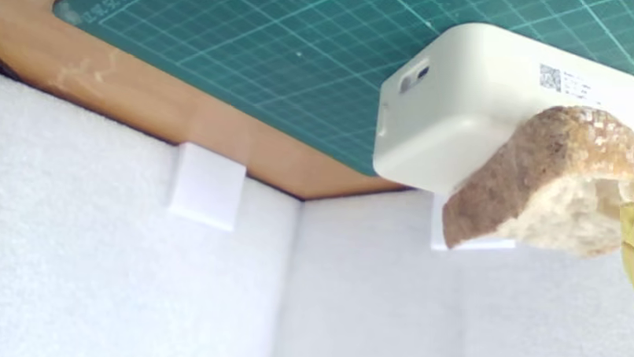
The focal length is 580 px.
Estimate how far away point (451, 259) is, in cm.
51.4
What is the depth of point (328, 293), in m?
0.595
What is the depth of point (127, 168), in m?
0.528
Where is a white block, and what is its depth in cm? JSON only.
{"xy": [209, 176], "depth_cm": 58.0}
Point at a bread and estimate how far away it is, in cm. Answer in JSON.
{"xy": [510, 203], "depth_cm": 28.4}
